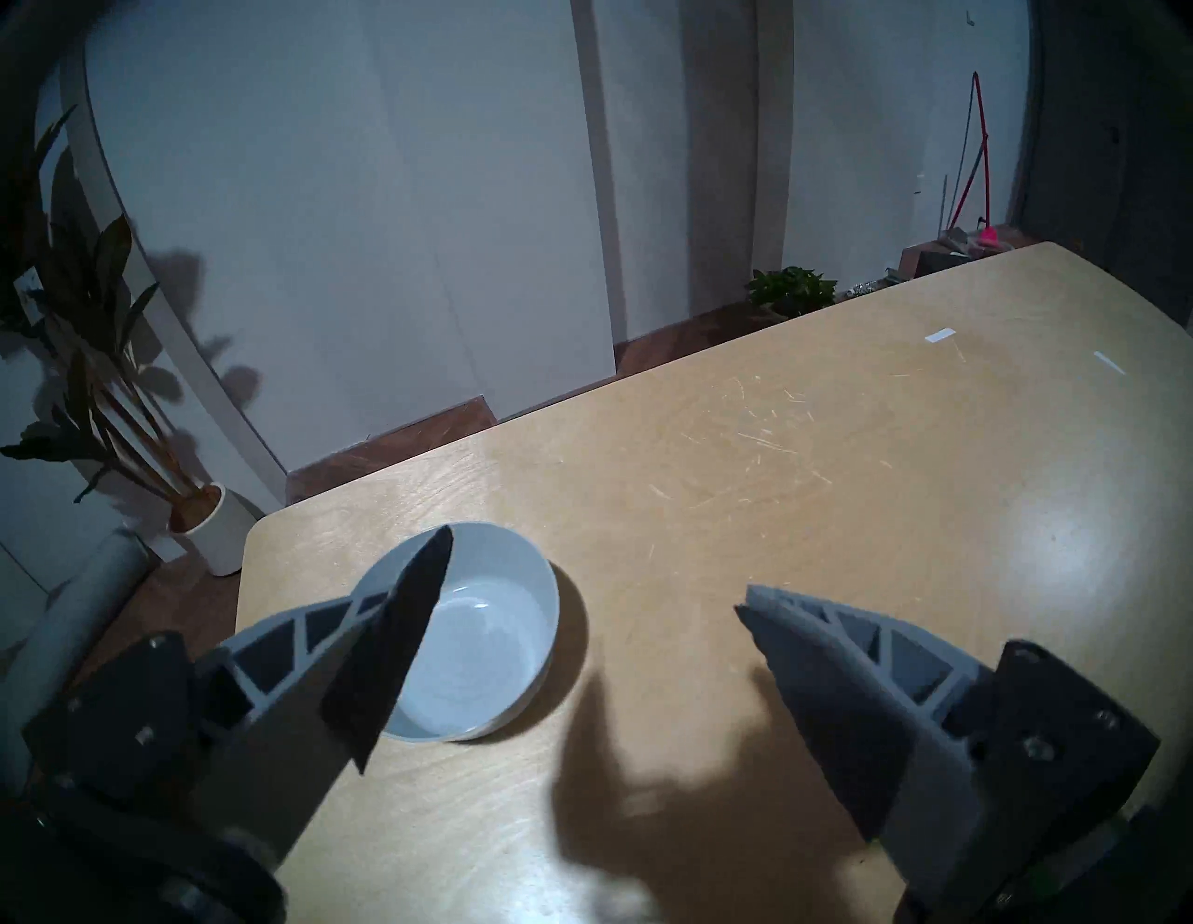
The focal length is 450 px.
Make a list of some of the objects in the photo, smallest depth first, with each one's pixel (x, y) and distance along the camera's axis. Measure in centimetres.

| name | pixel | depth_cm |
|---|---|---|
| white bowl | [484, 652] | 25.5 |
| white plant pot | [220, 540] | 119.9 |
| small green plant | [790, 292] | 160.3 |

